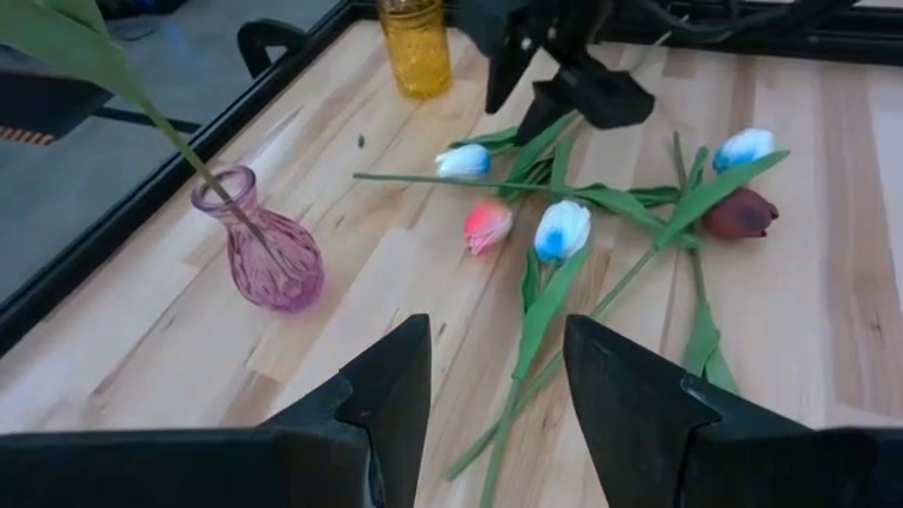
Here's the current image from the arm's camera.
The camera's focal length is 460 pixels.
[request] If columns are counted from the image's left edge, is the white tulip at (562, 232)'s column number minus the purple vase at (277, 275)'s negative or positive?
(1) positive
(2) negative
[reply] (1) positive
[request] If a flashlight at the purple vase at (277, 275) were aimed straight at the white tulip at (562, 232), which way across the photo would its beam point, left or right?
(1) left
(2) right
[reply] (2) right
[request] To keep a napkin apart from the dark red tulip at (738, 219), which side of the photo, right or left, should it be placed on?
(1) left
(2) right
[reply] (1) left
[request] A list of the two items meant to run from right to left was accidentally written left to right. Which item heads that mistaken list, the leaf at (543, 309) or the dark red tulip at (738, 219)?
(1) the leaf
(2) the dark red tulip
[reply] (1) the leaf
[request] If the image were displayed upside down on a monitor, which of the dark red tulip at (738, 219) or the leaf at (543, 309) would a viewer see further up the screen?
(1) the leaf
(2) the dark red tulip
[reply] (1) the leaf
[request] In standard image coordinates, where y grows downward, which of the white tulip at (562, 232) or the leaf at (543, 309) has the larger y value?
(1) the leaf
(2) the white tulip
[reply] (1) the leaf
